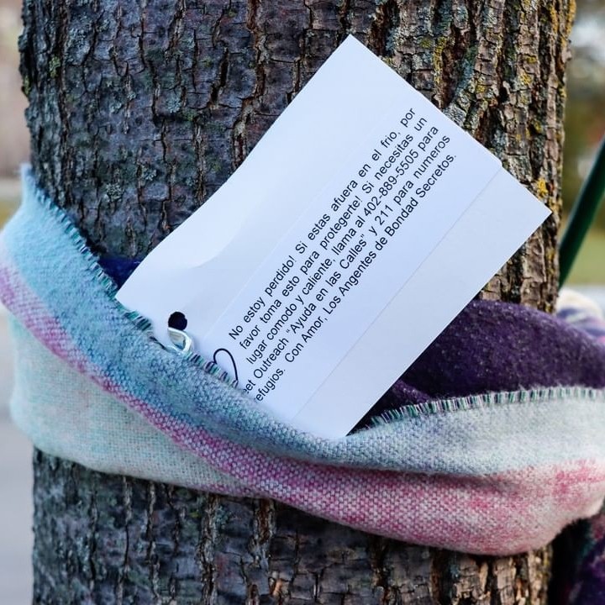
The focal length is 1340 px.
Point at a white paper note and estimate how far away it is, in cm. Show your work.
Position in the image: (336, 245)
Endpoints: (205, 356), (467, 134)
Size in the image = sqrt((467 - 205)^2 + (356 - 134)^2) = 343 px
Real size ≈ 12.3 cm
Distance from the camera = focal length * real size / size in the image = 1340 * 12.3 / 343 = 48.1 cm
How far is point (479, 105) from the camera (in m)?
0.510
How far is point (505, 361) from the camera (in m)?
0.511
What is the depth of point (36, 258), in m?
0.510
